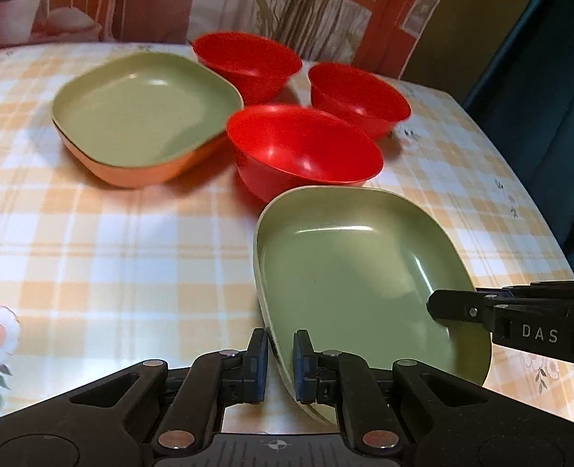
farther from lens, point (247, 60) or the green square plate at (360, 266): Point (247, 60).
the orange plate at (137, 173) depth value: 20.4 centimeters.
farther from lens, point (137, 375) or the table at (100, 243): The table at (100, 243).
point (214, 377) camera depth: 8.2 centimeters.
larger camera distance point (497, 223) or point (217, 284): Point (497, 223).
3D distance between the orange plate at (137, 173) and point (137, 375): 15.6 centimeters.
estimated depth of point (230, 269): 21.0 centimeters.
